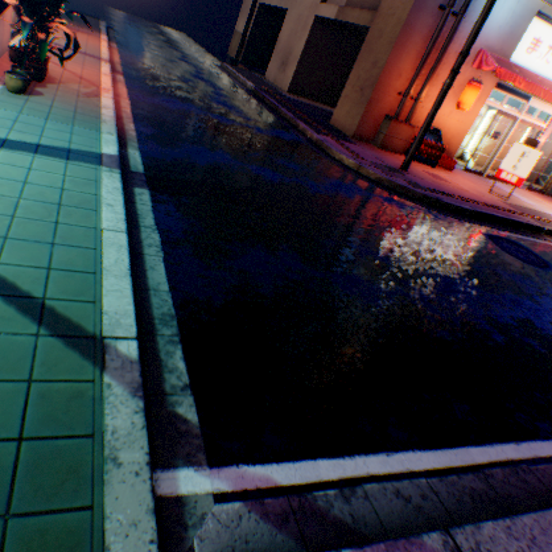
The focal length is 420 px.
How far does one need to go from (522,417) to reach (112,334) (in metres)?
3.71

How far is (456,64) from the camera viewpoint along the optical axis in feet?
33.6

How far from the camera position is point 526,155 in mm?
12987

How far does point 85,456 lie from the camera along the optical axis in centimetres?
210

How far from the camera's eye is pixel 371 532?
2.63m

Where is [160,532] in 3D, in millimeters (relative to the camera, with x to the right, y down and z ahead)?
(-566, 1210, 2166)

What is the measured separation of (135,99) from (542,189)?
1727cm

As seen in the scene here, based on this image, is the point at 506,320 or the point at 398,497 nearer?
the point at 398,497

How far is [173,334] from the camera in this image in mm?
3289

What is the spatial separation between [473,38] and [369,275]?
804 centimetres

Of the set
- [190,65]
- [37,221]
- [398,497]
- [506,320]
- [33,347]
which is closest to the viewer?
[33,347]

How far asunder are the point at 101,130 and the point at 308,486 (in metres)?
5.34

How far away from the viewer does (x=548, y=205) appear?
16.1m

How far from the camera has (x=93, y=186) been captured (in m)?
4.31

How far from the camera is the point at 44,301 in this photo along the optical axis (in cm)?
276

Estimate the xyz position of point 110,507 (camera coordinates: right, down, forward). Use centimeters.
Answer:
(-74, 101, 197)

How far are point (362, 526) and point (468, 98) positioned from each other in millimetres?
13713

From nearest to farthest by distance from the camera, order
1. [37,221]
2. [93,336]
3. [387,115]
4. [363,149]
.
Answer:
[93,336]
[37,221]
[363,149]
[387,115]

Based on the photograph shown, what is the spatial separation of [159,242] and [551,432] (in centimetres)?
407

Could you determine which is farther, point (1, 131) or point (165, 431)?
point (1, 131)

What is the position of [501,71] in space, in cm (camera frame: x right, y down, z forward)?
(677, -624, 1258)

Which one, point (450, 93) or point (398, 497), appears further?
point (450, 93)

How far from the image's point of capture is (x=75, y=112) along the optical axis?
6.02 meters
